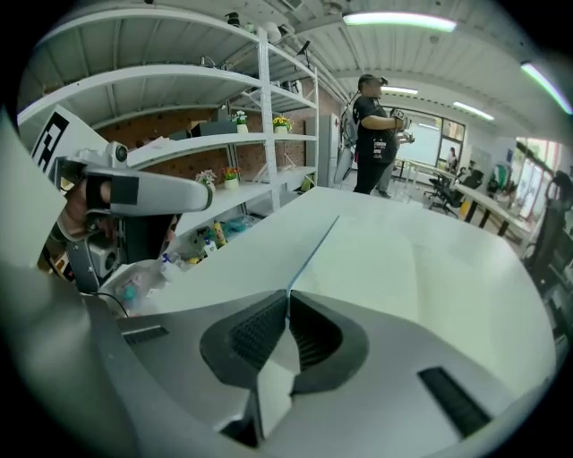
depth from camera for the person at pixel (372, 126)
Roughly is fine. about 829 millimetres
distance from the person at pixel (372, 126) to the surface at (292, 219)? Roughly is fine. about 1131 millimetres
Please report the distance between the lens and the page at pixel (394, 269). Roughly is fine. about 170 millimetres
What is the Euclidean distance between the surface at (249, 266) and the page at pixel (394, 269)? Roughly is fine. about 223 millimetres
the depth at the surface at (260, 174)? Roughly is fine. about 1189 millimetres
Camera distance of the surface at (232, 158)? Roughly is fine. about 1335 millimetres
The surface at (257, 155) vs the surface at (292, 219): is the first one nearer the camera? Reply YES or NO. NO
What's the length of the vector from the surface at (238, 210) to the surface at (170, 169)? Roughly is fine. about 885 millimetres
